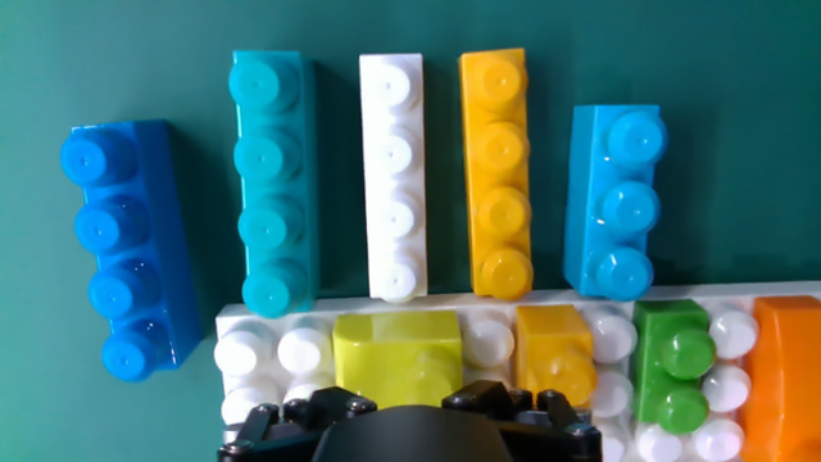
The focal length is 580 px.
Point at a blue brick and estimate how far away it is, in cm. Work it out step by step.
Position in the image: (116, 158)
Endpoints: (110, 124), (153, 372)
Size in pixels = sqrt((153 - 110)**2 + (372 - 124)**2) = 252 px
Actual size ~ 11.9 cm
Depth = focal length * actual size / size in pixels = 580 * 11.9 / 252 = 27.4 cm
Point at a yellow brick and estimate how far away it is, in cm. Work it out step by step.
Position in the image: (491, 69)
Endpoints: (492, 51), (505, 297)
Size in pixels = sqrt((505 - 492)**2 + (297 - 51)**2) = 246 px
Actual size ~ 12.1 cm
Depth = focal length * actual size / size in pixels = 580 * 12.1 / 246 = 28.5 cm
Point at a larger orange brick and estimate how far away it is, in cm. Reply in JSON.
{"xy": [779, 412], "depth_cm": 29.4}
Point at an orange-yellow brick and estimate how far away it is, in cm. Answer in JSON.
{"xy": [554, 338], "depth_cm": 27.6}
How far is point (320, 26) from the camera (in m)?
0.305
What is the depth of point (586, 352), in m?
0.276
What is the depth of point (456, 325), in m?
0.288
